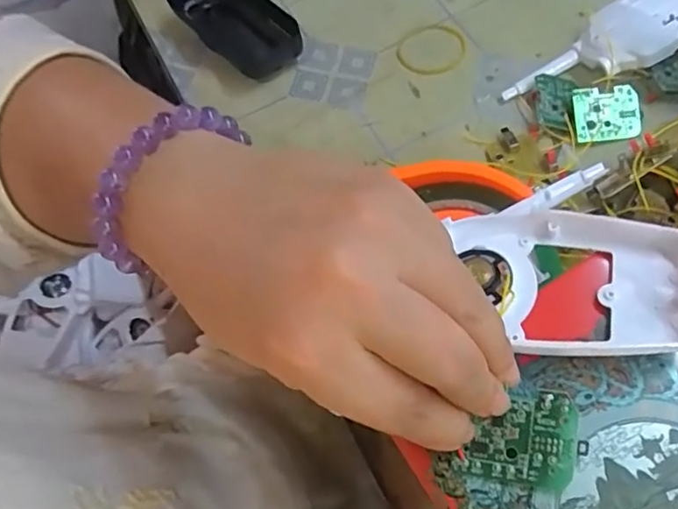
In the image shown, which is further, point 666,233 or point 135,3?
point 135,3

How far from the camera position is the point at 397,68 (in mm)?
410

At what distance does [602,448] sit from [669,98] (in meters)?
0.264

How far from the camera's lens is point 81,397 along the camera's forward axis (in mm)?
309

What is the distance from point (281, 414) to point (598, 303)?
0.259m

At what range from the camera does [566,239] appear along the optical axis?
22.6 cm

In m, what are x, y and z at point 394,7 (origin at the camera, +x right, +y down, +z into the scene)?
(0.045, -0.184, 0.438)

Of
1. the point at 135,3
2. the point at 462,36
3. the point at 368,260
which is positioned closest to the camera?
the point at 368,260

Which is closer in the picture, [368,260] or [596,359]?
[368,260]

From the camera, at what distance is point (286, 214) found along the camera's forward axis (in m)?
0.164

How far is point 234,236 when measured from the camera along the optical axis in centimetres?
17.3

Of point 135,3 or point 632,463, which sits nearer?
point 632,463

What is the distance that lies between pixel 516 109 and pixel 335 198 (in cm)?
25.6

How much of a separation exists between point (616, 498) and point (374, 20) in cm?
36.7

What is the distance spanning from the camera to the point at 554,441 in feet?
0.606

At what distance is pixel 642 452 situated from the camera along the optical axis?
0.185 metres

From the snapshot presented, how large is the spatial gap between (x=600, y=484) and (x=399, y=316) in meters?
0.103

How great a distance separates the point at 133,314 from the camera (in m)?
0.629

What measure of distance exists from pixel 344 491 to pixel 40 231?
24.3 centimetres

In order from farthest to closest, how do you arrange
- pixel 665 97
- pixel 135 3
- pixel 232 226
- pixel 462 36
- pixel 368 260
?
pixel 135 3 > pixel 462 36 > pixel 665 97 > pixel 232 226 > pixel 368 260

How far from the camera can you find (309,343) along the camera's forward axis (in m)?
0.149

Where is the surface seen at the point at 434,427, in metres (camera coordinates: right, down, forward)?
(0.030, 0.053, 0.170)

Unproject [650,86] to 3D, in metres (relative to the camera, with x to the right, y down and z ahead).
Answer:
(0.204, -0.110, 0.352)
